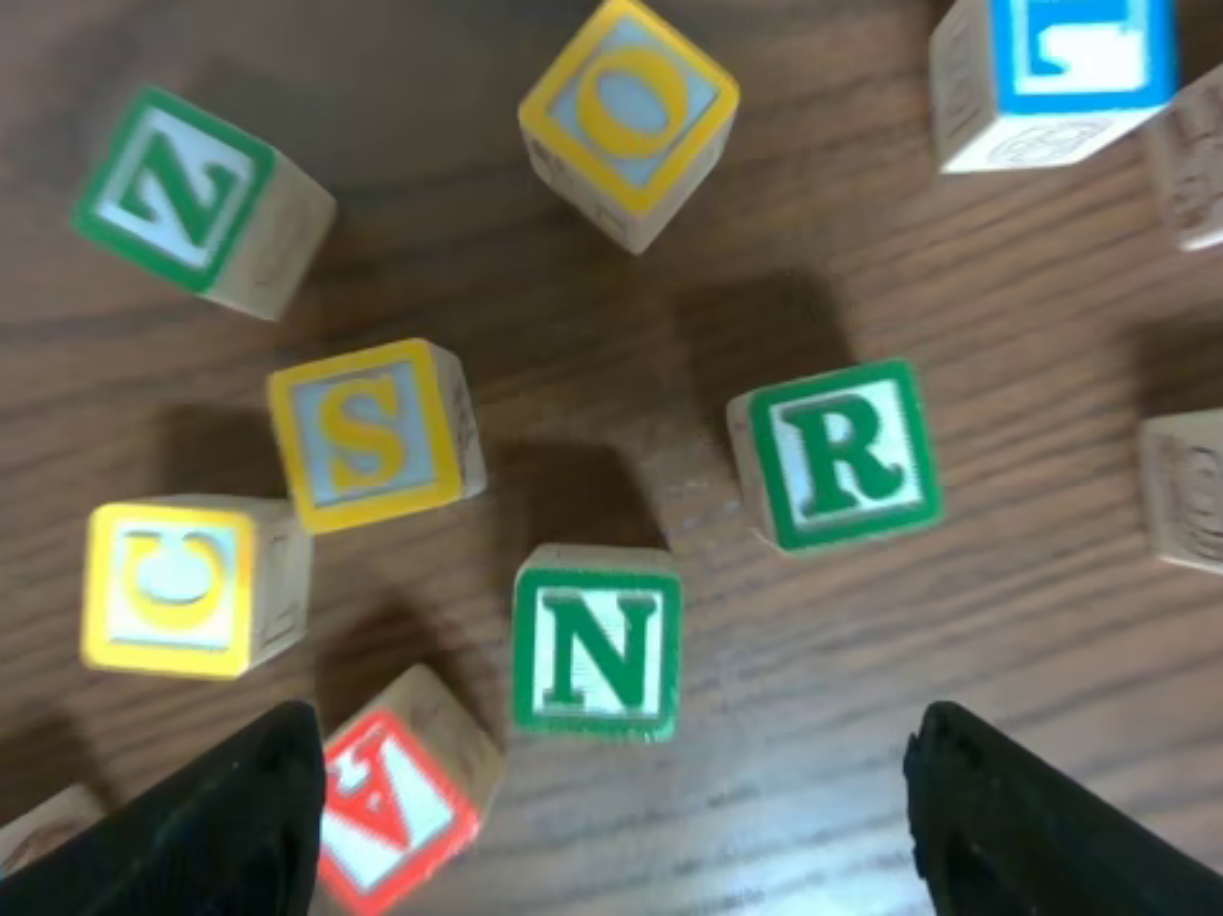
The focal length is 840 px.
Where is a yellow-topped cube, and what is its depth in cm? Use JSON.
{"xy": [633, 101], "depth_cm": 14.5}
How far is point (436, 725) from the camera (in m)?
0.160
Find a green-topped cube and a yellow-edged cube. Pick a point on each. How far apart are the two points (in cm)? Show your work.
Green-topped cube: pixel (832, 438), depth ≈ 14.6 cm
Yellow-edged cube: pixel (372, 405), depth ≈ 14.7 cm
Offset in the image plane ≈ 8.1 cm
Depth offset = 14.7 - 14.6 = 0.1 cm
Straight-line distance = √(offset in the image plane² + depth offset²) = √(8.1² + 0.1²) = 8.1 cm
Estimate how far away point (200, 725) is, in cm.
17.9
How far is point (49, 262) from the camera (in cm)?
17.8
